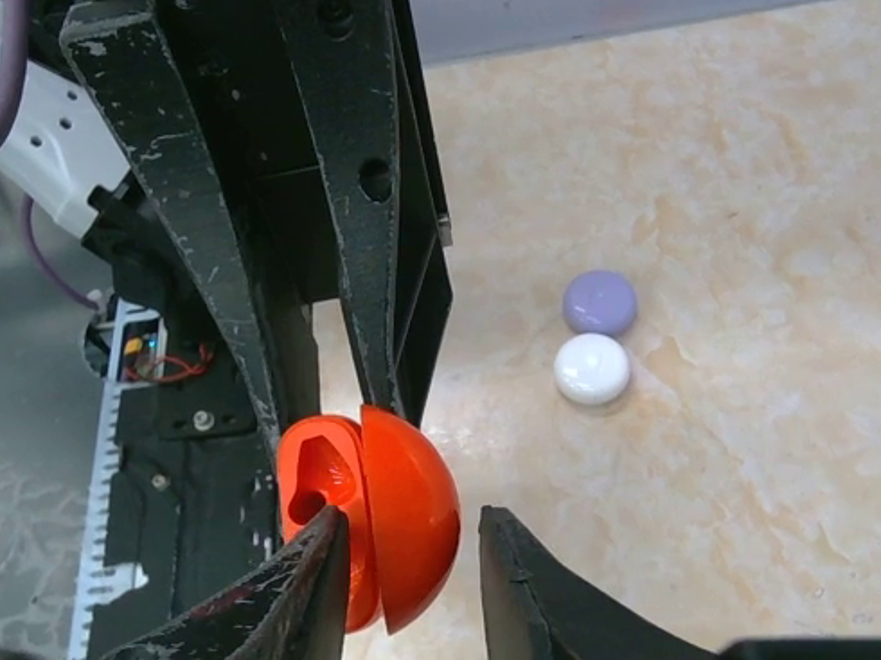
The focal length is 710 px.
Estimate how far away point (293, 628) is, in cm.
8.7
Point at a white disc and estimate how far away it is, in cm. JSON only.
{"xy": [592, 369], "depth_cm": 44.9}
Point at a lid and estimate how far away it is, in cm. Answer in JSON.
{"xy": [416, 500], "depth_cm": 14.2}
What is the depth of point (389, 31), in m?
0.14
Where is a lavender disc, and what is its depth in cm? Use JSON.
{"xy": [599, 303], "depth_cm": 47.1}
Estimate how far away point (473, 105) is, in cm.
59.3
